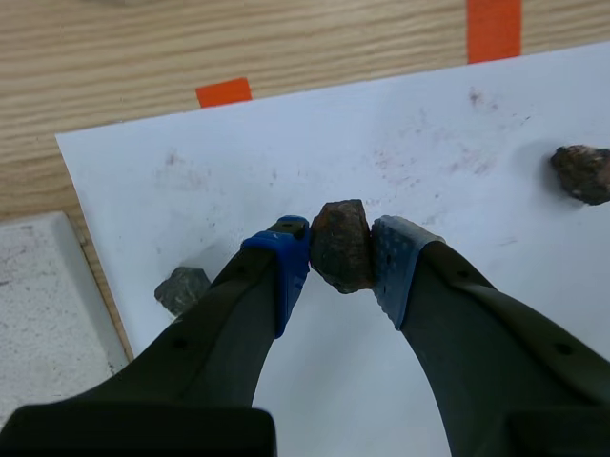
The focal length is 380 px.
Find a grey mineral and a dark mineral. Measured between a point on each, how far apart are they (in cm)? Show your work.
Grey mineral: at (182, 288), depth ≈ 14.9 cm
Dark mineral: at (581, 174), depth ≈ 14.0 cm
Difference in the image plane ≈ 16.0 cm
Depth difference = 14.9 − 14.0 = 0.9 cm
Straight-line distance = √(difference in the image plane² + depth difference²) = √(16.0² + 0.9²) = 16.0 cm
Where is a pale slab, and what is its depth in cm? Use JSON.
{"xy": [47, 315], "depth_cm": 15.7}
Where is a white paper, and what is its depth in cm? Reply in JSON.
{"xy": [419, 124], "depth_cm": 14.8}
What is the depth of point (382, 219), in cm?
13.4
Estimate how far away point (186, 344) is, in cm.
7.8
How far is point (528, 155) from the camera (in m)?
0.153
